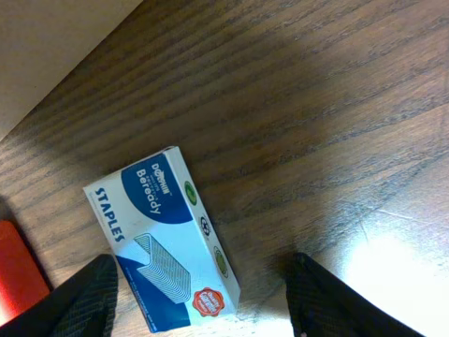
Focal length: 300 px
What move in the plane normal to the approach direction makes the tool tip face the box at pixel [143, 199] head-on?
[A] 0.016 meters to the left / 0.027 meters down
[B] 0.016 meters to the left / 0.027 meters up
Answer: B
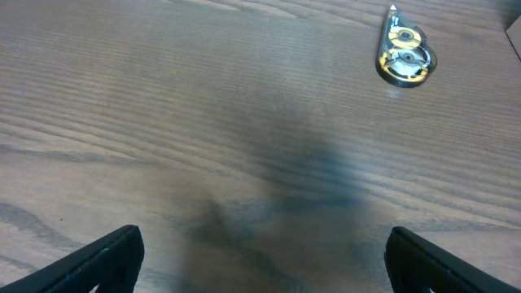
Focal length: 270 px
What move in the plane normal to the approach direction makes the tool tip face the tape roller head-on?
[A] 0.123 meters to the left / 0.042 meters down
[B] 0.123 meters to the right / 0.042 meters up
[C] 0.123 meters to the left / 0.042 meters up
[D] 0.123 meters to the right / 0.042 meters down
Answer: B
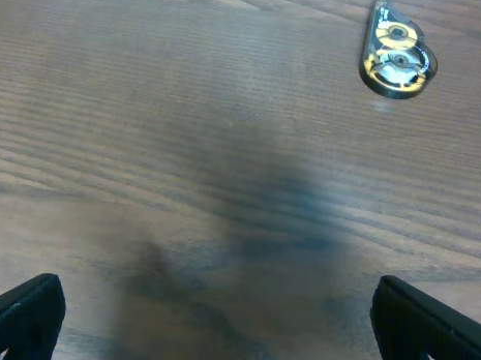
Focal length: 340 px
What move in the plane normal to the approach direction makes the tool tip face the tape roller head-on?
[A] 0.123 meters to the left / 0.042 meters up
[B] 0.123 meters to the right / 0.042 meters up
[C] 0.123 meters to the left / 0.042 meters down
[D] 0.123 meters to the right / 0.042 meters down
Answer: B
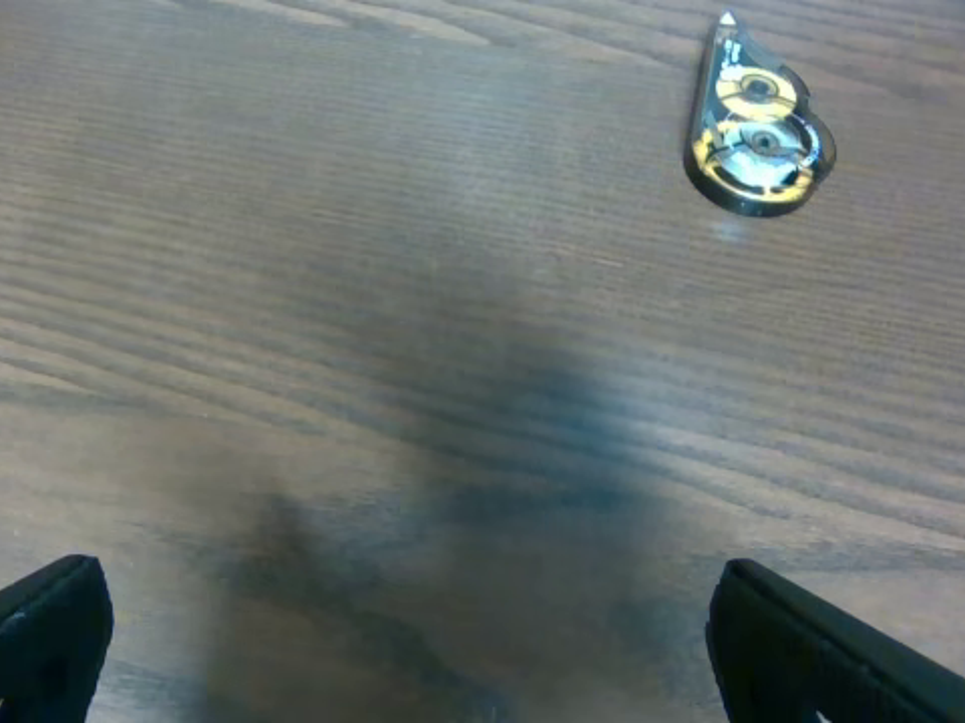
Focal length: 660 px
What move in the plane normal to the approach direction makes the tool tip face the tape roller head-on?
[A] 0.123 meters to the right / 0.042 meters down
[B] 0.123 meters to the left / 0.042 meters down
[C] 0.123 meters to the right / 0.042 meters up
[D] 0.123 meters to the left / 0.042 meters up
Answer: C
